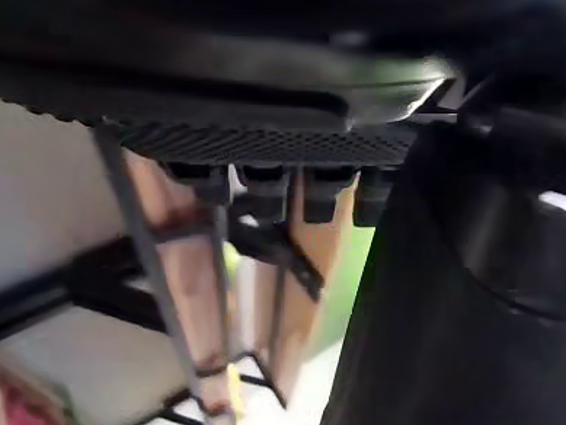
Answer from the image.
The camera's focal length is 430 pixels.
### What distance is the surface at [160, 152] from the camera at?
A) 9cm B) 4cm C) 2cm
A)

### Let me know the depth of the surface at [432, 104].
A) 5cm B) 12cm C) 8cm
A)

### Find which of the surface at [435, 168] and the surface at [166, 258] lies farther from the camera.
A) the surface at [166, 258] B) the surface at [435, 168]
A)

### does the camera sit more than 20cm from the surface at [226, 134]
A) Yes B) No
B)

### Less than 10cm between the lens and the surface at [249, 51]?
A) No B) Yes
B)

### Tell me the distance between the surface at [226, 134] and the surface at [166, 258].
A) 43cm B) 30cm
A)

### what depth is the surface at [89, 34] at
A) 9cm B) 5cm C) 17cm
B)

